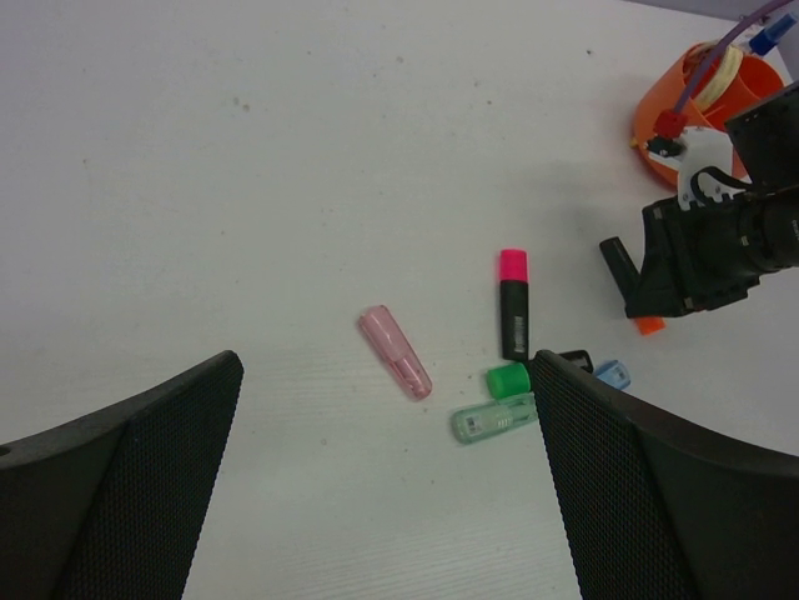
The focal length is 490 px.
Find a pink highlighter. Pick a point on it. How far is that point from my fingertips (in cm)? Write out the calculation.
Where the fingertips would meet: pixel (380, 384), depth ≈ 14.8 cm
Pink highlighter: pixel (387, 338), depth ≈ 40.2 cm
Forward = object depth - fingertip depth = 40.2 - 14.8 = 25.4 cm
Right of the fingertips ≈ -0.8 cm
Down from the fingertips ≈ 0.4 cm
Distance = √(forward² + right² + down²) = √(25.4² + (-0.8)² + 0.4²) = 25.4 cm
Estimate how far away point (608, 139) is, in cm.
57.3
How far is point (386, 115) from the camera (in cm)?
49.4
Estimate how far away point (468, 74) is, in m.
0.546
